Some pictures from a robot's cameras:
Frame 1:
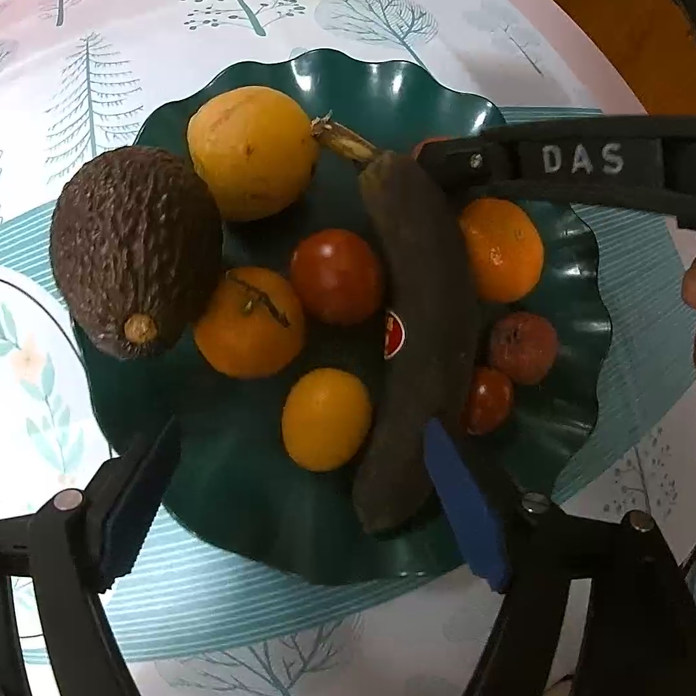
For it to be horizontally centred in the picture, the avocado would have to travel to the right.
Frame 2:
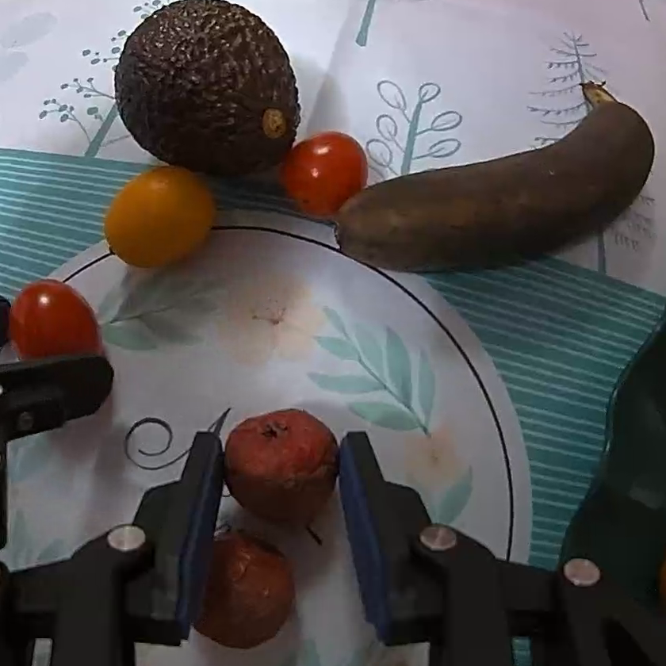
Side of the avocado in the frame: left.
